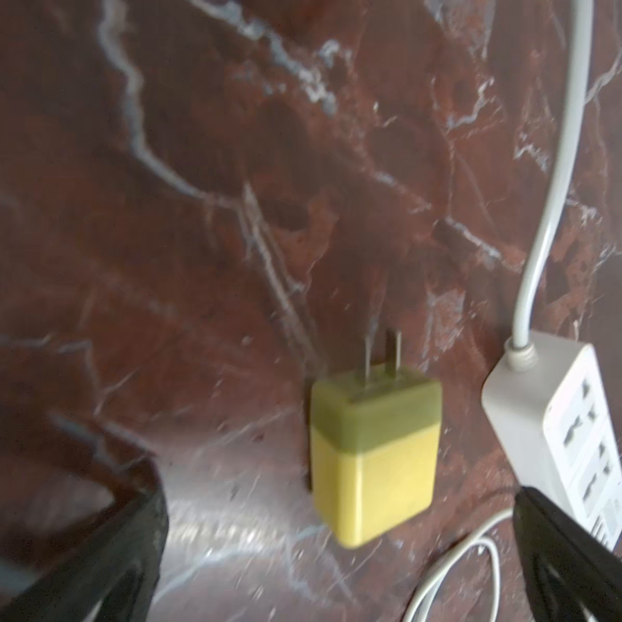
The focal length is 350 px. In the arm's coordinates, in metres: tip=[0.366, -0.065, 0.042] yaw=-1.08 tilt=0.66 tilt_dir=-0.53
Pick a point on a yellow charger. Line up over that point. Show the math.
Yellow charger: pixel (372, 457)
Going straight down, the gripper lands at: (290, 454)
Offset right in the image ≈ 0.014 m
Offset up in the image ≈ 0.007 m
Image right, in the arm's axes = (cos(yaw), sin(yaw)) = (cos(-1.08), sin(-1.08)) = (0.471, -0.882)
Image up, in the arm's axes = (-sin(yaw), cos(yaw)) = (0.882, 0.471)
Move = offset right · image right + offset up · image up = 0.014 · (0.471, -0.882) + 0.007 · (0.882, 0.471) = (0.013, -0.009) m
Goal = tip + move = (0.366, -0.065) + (0.013, -0.009) = (0.379, -0.074) m
Length of the move = √(0.013² + (-0.009)²) = 0.016 m
Lined up already (within 0.02 m)? 0.016 < 0.02, so yes
